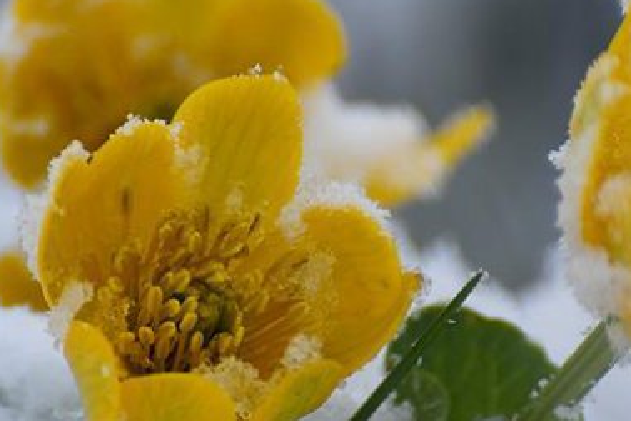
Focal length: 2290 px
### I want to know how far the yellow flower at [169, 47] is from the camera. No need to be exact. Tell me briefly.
Somewhere near 26 cm.

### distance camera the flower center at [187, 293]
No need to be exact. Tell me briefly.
Roughly 20 cm.

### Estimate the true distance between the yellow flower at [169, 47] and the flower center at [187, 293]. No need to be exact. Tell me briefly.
~6 cm

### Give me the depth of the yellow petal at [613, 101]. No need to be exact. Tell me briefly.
It's roughly 19 cm from the lens.

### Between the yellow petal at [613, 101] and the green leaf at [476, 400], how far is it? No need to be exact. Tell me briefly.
I get 4 cm.

